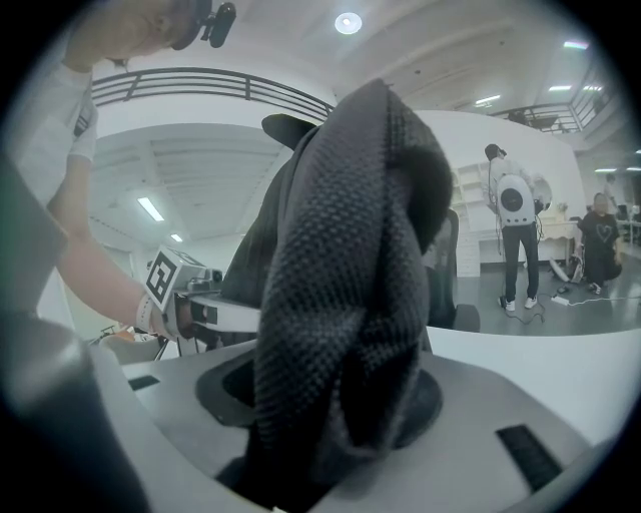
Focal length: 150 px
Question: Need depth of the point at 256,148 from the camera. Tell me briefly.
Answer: The distance between the lens and the point at 256,148 is 184.9 cm.

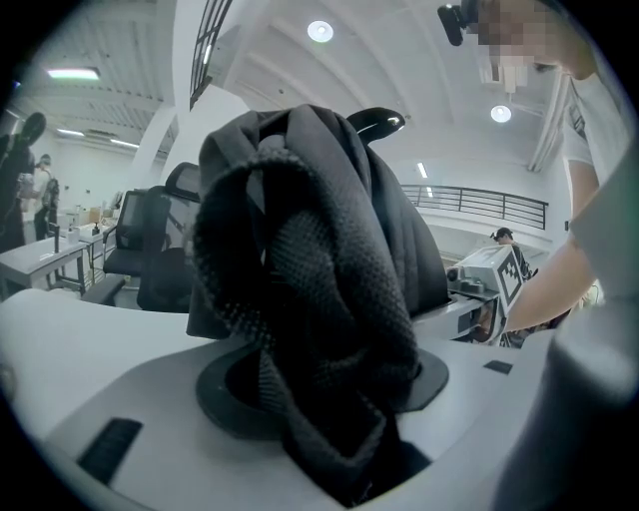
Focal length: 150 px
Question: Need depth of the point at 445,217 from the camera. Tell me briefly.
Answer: The distance between the lens and the point at 445,217 is 328.5 cm.

